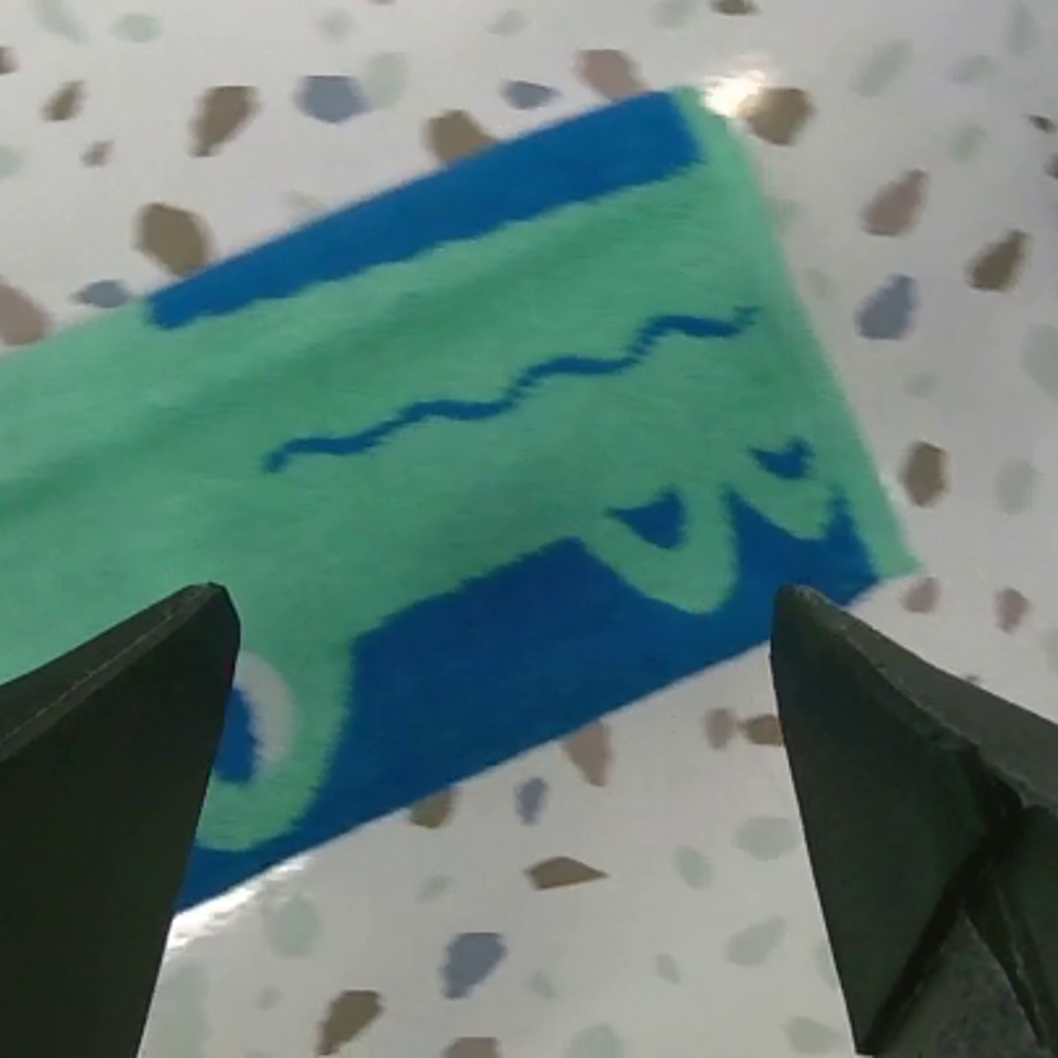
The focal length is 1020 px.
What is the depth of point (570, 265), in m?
0.238
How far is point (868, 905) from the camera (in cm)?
10.6
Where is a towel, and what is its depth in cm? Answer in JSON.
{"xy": [500, 437], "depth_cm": 23.4}
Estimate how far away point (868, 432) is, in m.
0.255
